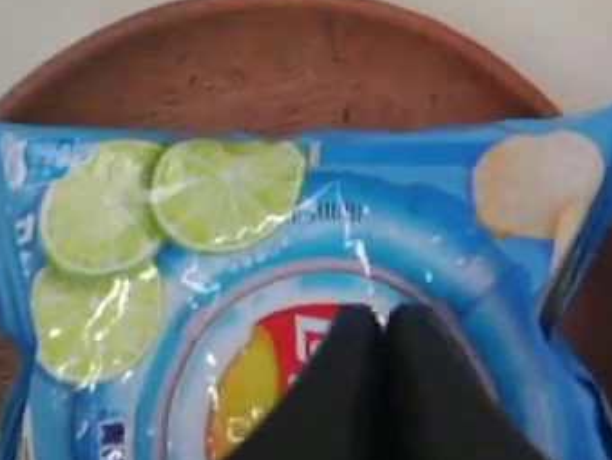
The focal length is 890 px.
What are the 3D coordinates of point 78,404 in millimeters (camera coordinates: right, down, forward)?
(-35, 27, 145)

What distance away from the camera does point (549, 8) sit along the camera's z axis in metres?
0.205

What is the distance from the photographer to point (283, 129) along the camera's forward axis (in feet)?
0.609

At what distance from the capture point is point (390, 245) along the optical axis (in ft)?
0.465

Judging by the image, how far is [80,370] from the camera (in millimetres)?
145

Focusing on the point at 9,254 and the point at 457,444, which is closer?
the point at 457,444

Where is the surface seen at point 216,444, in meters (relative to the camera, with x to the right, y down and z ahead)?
(-0.014, 0.033, 0.143)

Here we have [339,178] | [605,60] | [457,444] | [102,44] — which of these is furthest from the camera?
[605,60]

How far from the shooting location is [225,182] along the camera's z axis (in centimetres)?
14.5

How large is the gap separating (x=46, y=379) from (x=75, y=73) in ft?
0.211

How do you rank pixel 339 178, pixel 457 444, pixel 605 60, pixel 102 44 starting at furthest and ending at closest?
pixel 605 60, pixel 102 44, pixel 339 178, pixel 457 444

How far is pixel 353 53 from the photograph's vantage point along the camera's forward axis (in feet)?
0.602

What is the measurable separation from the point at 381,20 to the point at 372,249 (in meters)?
0.060

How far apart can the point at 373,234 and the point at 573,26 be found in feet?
0.309

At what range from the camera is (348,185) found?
5.67 inches

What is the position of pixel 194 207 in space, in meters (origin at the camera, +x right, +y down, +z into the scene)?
(-0.018, -0.004, 0.145)

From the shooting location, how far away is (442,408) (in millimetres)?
89

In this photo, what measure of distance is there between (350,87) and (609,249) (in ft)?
0.206

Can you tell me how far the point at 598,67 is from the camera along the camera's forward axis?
202mm

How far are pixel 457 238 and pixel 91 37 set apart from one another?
0.282 feet
